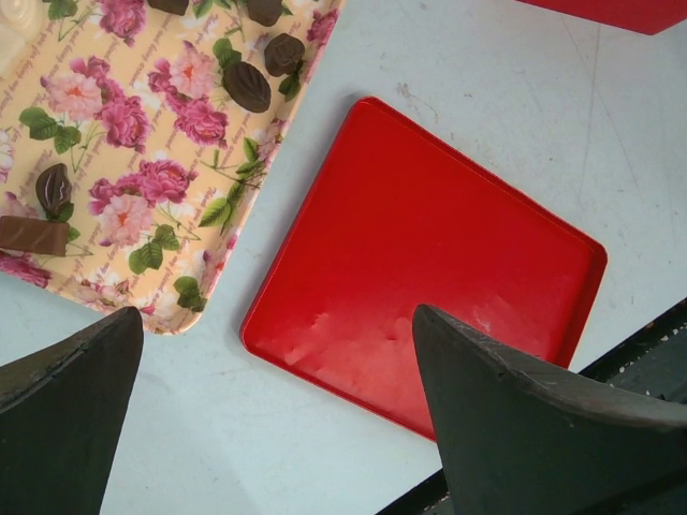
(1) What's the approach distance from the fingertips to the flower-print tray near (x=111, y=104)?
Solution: 18.2 centimetres.
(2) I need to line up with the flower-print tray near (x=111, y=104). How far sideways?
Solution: Left by 10.7 centimetres.
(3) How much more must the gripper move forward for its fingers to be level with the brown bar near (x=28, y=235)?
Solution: 10.2 centimetres.
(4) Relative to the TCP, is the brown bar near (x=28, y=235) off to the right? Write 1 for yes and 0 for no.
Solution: 0
